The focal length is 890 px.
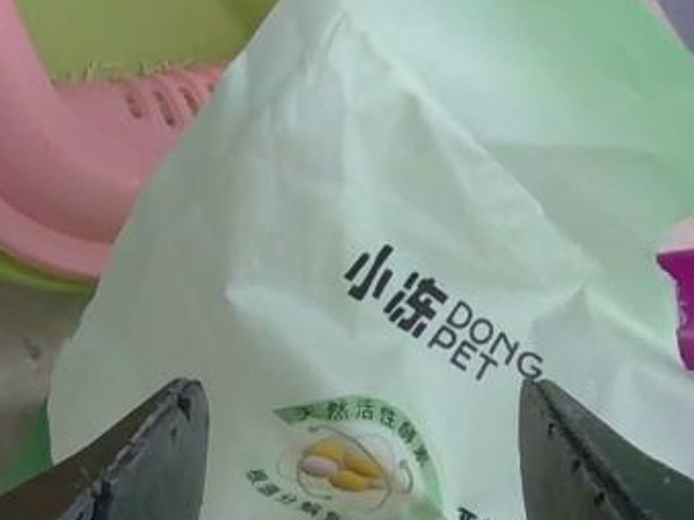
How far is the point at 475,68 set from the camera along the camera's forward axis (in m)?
0.175

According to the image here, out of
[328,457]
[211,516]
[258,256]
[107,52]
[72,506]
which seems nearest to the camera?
[72,506]

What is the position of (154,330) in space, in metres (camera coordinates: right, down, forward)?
(-0.042, 0.016, 0.195)

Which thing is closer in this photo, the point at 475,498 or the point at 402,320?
the point at 402,320

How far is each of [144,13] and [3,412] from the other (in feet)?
0.664

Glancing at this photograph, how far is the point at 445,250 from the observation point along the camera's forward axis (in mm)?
191

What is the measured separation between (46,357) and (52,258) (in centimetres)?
9.6

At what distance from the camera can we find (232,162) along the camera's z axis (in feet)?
0.564

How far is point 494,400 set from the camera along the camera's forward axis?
215 mm

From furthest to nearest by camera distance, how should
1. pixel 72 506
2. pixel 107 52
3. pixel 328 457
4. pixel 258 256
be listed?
1. pixel 107 52
2. pixel 328 457
3. pixel 258 256
4. pixel 72 506

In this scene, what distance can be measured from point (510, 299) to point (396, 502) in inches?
2.13

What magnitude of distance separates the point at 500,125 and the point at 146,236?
0.254 feet

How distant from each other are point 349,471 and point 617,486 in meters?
0.109

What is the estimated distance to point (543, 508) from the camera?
0.127 m

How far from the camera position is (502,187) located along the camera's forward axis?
185 millimetres

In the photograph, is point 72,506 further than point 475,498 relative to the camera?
No

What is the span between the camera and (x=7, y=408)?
0.352 m

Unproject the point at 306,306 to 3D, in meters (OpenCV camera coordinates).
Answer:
(-0.008, 0.010, 0.183)

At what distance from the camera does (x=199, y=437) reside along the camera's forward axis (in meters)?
0.141

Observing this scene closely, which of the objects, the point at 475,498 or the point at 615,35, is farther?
the point at 475,498

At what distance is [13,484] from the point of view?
343mm

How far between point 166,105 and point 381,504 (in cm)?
18.0

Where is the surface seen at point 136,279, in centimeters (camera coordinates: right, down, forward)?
(-4.6, 0.4, 19.5)
